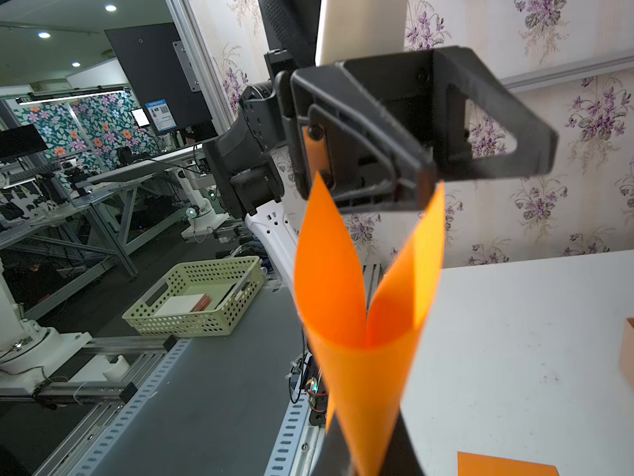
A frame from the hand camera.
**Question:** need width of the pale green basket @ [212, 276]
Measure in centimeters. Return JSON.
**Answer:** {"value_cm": 32}

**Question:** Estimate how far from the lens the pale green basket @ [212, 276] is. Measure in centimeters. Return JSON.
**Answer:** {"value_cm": 89}

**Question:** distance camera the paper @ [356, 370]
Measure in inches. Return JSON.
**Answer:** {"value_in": 2}

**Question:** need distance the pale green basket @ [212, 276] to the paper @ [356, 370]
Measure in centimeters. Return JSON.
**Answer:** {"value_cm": 97}

